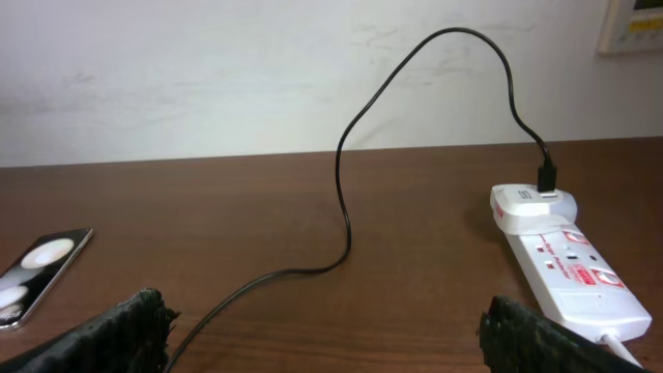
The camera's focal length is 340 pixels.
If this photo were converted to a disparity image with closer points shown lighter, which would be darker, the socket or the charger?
The charger

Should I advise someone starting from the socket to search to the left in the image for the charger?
Yes

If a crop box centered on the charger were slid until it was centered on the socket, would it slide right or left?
Right

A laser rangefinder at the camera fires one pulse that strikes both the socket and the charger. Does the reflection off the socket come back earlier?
Yes

